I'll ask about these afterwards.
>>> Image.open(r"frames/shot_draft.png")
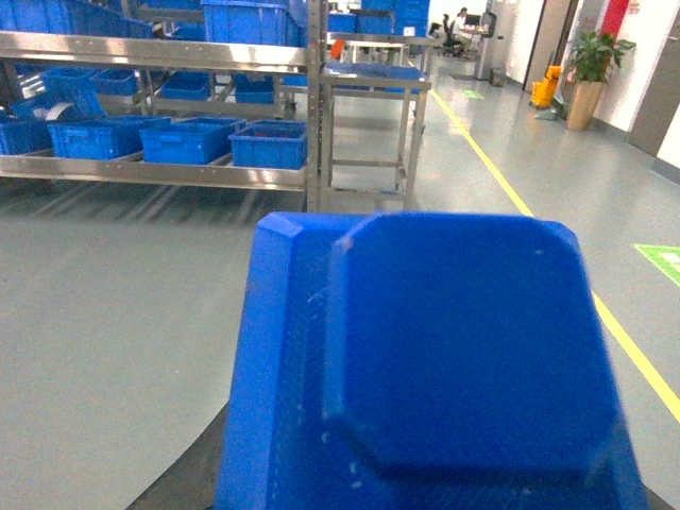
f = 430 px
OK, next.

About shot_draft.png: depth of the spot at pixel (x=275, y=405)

0.06 m.

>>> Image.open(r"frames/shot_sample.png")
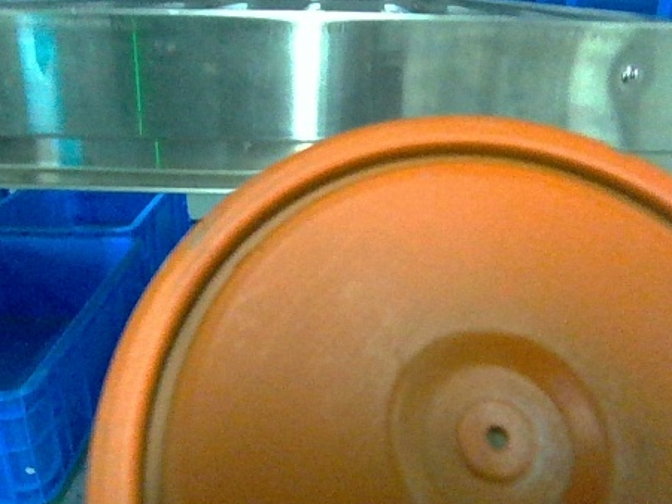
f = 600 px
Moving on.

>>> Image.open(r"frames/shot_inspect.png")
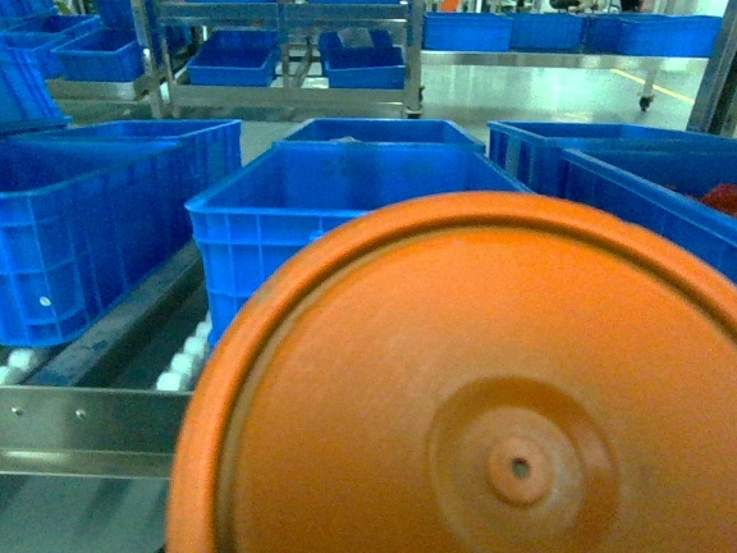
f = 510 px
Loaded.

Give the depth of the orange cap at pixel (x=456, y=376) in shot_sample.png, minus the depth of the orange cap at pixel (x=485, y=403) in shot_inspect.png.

-0.02 m.

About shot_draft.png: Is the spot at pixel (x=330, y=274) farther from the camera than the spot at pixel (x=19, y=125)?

No.

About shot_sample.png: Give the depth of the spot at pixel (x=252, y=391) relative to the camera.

0.09 m.

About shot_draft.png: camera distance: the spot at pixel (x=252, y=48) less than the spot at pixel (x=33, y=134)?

Yes.

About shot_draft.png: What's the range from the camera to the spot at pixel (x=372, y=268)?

0.06 m.

